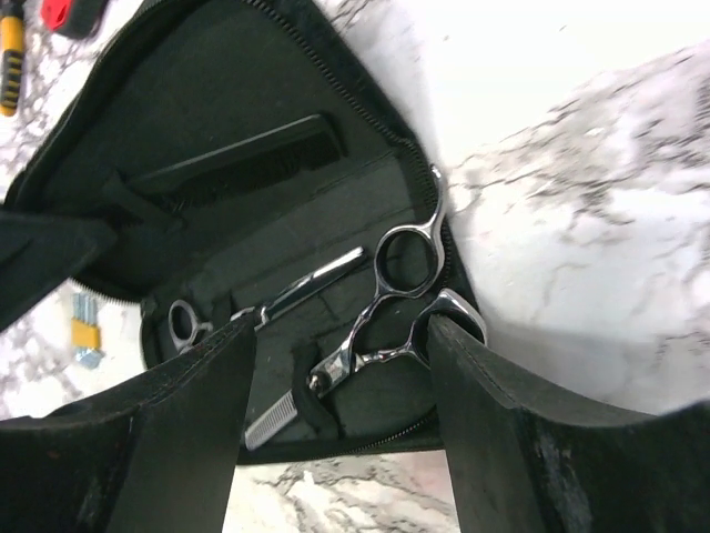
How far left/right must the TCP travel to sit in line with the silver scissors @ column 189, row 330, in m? 0.09 metres to the left
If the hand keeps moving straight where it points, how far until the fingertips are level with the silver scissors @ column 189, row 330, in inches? about 2 inches
